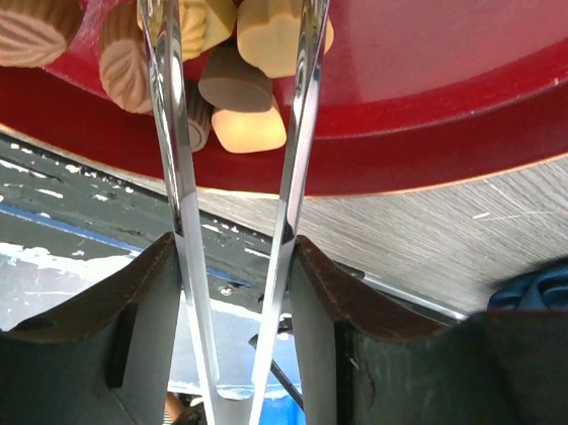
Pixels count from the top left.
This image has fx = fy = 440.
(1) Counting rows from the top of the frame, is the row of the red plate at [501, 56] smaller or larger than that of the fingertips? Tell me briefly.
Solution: The row number is smaller for the red plate at [501, 56].
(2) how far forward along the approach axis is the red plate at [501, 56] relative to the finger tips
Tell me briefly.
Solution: 5.0 cm from the fingertips.
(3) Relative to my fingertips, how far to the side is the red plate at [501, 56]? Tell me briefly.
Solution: About 9.4 cm right.
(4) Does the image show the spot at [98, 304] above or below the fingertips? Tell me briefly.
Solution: In the image, the spot at [98, 304] is below the fingertips.
